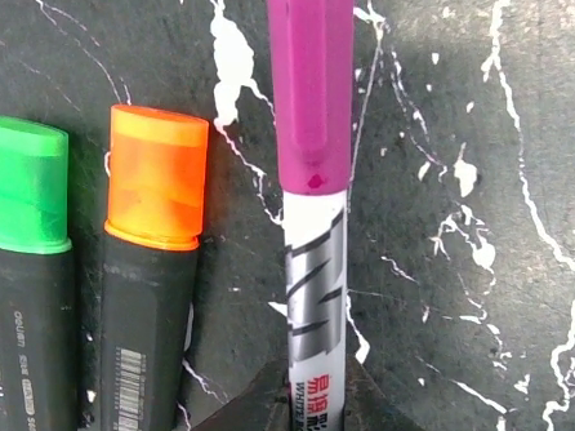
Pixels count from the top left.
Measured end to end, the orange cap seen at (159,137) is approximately 4 cm.
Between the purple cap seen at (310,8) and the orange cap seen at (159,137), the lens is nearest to the purple cap.
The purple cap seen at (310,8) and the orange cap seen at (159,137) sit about 8 cm from each other.
